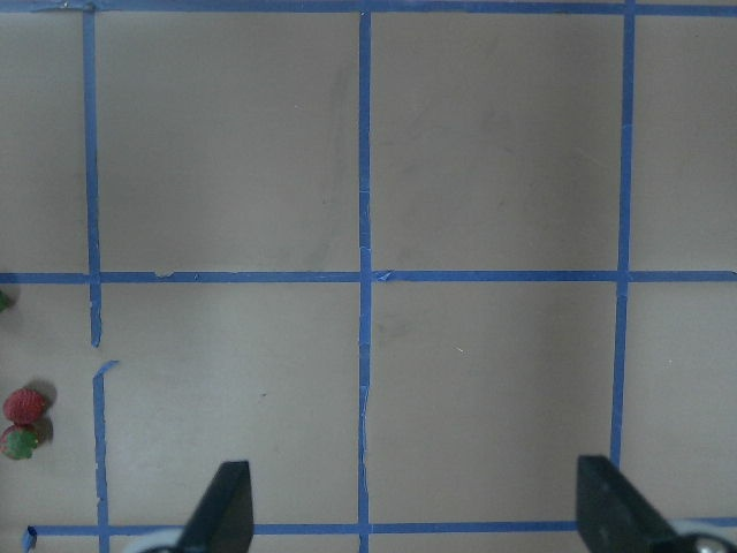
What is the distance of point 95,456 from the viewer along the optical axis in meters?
0.491

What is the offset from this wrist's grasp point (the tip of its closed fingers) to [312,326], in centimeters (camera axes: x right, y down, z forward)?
(-6.4, -1.4, 32.7)

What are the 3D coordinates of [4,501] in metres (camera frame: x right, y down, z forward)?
(-0.339, 0.207, 0.491)

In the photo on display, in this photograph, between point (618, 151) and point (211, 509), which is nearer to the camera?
point (211, 509)

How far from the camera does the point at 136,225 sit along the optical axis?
0.480m

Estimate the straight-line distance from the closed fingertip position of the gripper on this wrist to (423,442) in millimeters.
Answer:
350

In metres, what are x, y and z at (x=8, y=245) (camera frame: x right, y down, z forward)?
(-0.325, -0.029, 0.479)

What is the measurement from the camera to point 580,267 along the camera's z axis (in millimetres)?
489

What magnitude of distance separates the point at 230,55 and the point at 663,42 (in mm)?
387

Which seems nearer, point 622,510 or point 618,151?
point 622,510

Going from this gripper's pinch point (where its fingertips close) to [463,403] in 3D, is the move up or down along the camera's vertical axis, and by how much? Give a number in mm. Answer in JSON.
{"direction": "down", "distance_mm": 58}

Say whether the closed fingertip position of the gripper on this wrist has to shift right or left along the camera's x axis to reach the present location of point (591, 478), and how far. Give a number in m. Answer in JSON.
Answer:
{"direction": "right", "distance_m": 0.044}

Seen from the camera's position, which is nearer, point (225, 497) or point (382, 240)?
point (225, 497)

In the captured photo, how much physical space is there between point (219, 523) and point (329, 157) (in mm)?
398

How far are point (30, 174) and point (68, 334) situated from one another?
0.483ft

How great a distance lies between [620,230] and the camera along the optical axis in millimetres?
488

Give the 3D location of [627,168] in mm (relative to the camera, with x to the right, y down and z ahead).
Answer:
(233, -100, 484)

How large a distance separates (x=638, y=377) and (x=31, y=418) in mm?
551

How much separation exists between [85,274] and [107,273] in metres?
0.020

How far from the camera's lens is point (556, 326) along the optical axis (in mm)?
492

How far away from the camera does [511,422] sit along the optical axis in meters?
0.496

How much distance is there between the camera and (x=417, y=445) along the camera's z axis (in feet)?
1.625

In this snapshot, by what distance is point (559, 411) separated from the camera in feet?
1.628

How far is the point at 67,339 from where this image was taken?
19.07 inches
